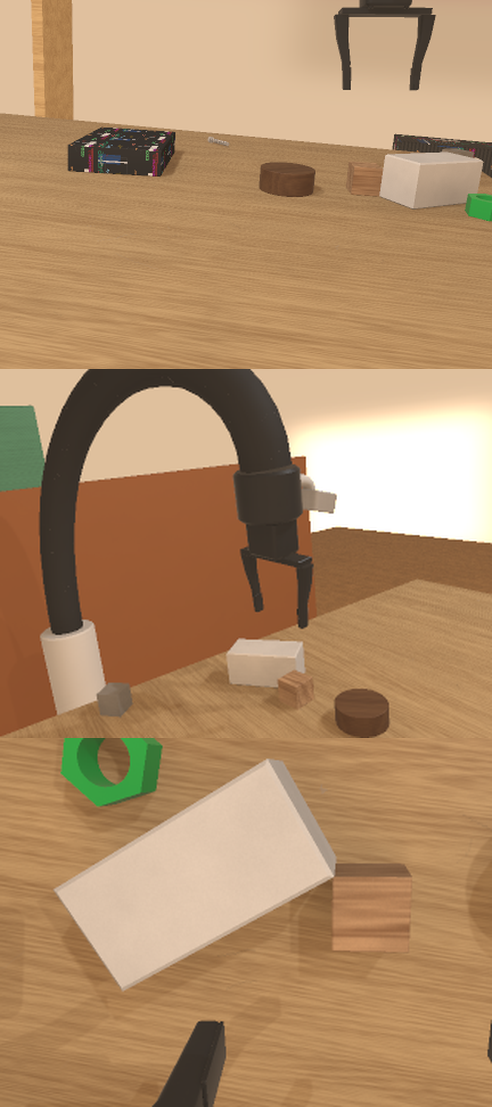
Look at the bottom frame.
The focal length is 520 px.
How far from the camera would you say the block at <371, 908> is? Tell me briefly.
The camera is 187 millimeters from the block at <371, 908>.
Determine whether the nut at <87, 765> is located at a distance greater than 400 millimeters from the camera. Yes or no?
No.
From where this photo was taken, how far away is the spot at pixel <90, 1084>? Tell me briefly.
Roughly 267 millimeters.
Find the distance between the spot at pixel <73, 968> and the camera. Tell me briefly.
Depth: 250 millimeters.
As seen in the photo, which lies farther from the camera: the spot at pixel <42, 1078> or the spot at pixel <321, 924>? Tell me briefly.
The spot at pixel <42, 1078> is the farther one.
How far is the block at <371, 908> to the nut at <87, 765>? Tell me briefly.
Looks like 126 millimeters.
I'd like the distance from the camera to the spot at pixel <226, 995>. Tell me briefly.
The depth is 240 millimeters.
